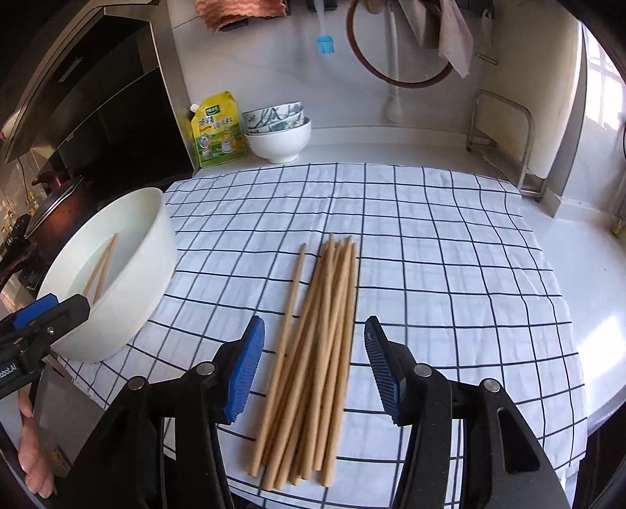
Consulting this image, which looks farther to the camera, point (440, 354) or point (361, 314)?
point (361, 314)

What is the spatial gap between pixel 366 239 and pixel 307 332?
13.5cm

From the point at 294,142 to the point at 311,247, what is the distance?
246 millimetres

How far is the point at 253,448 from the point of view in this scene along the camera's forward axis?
5.13 inches

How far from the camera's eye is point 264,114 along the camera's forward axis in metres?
0.37

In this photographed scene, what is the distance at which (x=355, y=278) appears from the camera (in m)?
0.24

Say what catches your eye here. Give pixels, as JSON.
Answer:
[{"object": "white counter", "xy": [612, 314]}]

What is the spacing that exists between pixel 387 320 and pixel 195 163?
0.55 meters

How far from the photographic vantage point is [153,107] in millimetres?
384

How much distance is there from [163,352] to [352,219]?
0.27 meters

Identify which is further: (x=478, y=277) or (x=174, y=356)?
(x=478, y=277)

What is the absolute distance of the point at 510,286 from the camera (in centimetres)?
20.0

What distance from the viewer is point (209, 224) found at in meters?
0.35

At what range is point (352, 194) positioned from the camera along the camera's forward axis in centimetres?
34.6

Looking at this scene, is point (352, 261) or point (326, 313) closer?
point (326, 313)

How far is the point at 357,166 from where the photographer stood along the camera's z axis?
0.37 meters

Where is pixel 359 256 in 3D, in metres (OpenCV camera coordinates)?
(0.050, 0.002, 0.261)

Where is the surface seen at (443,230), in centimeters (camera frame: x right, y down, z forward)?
(16.3, -3.2, 27.3)
